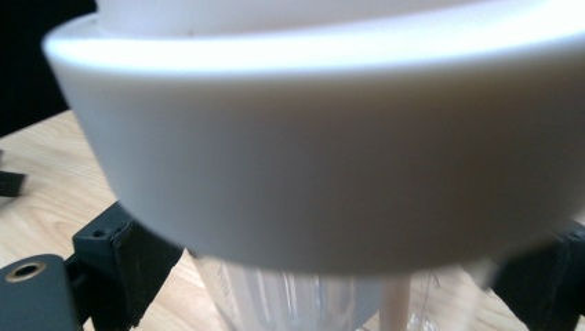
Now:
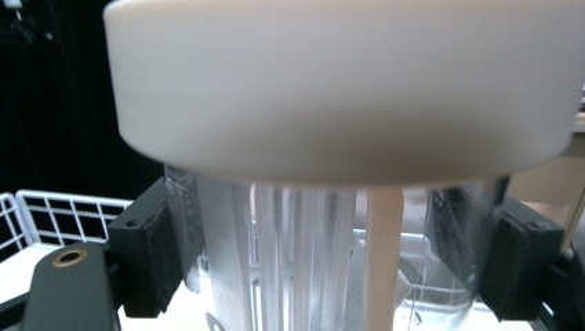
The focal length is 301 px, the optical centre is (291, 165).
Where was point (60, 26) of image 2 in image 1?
out of view
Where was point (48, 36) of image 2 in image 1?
out of view
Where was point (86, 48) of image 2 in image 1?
out of view
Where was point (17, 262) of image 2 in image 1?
out of view
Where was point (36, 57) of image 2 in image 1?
out of view
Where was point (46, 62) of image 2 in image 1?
out of view
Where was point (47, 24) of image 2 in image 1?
out of view
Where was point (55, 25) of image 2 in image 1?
out of view
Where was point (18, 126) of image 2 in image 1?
out of view
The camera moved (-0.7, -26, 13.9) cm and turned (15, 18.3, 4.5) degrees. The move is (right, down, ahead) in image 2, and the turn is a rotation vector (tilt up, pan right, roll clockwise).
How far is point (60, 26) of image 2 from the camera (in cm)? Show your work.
In image 1: out of view, so can't triangulate
Estimated depth ≈ 105.0 cm
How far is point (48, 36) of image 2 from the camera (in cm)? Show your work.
In image 1: out of view, so can't triangulate
Estimated depth ≈ 103.6 cm
